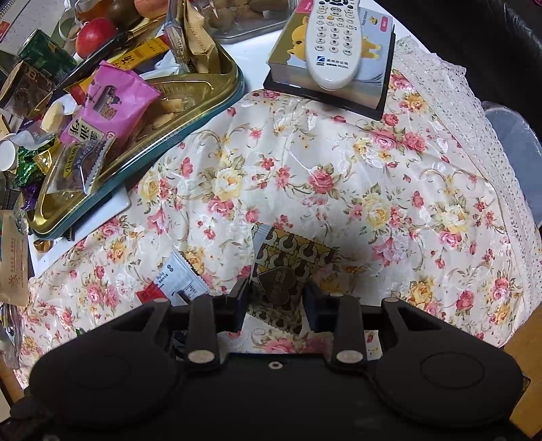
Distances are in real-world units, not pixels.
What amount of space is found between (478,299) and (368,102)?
0.781 feet

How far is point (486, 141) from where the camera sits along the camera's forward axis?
0.207 m

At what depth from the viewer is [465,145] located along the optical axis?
0.694ft

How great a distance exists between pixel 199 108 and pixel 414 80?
0.238 meters

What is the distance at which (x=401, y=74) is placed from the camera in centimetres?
22.9

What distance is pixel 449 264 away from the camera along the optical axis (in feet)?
0.677

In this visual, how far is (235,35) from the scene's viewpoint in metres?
0.248

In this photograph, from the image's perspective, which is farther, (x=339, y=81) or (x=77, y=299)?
(x=77, y=299)

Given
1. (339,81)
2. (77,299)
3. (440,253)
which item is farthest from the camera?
(77,299)

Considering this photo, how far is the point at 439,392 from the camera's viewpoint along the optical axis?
37mm

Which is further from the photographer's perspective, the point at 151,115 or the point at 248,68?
the point at 248,68

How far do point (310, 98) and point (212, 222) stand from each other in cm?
15.9

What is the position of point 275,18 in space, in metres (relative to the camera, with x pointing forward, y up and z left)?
(0.238, 0.253, 0.002)

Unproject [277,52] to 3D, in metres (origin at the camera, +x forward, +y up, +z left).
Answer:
(0.209, 0.169, 0.000)

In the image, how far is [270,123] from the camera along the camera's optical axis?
22.9 cm

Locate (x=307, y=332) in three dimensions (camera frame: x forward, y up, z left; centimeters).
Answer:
(21.5, -10.0, -2.7)

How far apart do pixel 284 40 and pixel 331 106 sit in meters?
0.087

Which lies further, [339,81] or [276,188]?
[276,188]

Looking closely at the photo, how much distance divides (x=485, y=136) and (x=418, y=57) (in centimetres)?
12.6

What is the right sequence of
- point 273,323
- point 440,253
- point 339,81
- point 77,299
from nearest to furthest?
point 273,323, point 339,81, point 440,253, point 77,299

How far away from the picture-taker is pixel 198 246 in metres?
0.233

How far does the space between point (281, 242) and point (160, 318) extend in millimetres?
79

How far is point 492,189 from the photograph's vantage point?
0.198 meters
